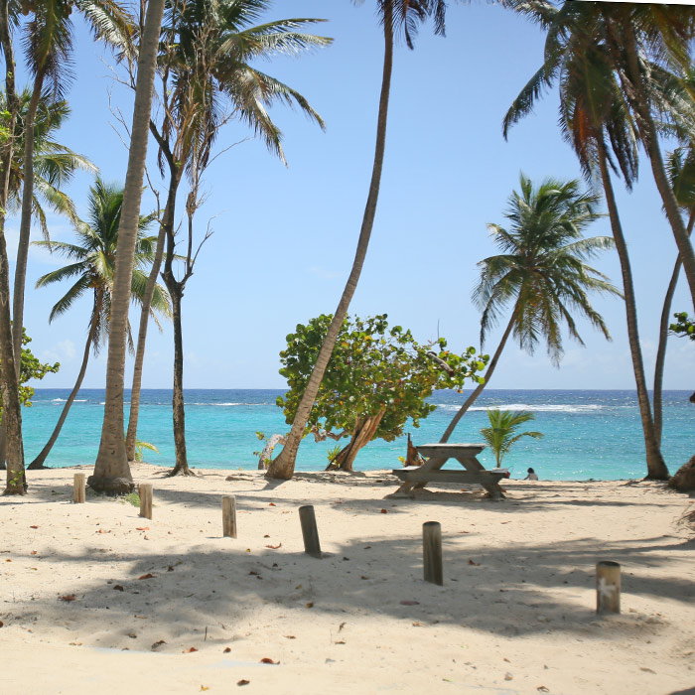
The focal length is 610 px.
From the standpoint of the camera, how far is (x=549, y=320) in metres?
17.5

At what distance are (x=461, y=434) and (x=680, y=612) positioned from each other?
135ft

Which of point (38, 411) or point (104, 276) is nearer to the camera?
point (104, 276)

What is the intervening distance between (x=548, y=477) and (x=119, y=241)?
64.9 ft

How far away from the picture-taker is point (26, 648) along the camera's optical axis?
354cm

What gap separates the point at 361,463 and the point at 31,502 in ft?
68.1

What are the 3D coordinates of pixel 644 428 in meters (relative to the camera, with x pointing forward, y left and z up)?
(13.16, -6.36, -1.73)

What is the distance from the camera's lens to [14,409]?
8195 mm

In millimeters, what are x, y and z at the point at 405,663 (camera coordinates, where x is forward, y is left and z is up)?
(3580, -338, -1841)

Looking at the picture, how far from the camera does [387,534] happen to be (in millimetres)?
7270

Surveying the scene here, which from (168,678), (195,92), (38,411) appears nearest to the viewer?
(168,678)

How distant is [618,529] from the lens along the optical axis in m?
7.68

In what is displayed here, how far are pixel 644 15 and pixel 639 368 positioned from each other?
703 cm

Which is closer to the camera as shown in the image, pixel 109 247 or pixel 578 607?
pixel 578 607

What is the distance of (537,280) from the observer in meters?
17.1

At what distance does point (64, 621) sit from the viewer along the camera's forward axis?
4.14 meters

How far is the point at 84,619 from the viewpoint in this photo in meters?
4.20

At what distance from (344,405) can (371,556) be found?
7.74 meters

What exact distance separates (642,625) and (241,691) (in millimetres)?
2860

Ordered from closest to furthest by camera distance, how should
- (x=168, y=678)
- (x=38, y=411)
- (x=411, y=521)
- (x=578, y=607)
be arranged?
(x=168, y=678) → (x=578, y=607) → (x=411, y=521) → (x=38, y=411)

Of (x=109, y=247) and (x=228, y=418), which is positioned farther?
(x=228, y=418)

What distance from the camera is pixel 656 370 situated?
46.1 feet

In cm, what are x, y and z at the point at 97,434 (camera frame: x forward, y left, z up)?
(4034, 1639, -570)
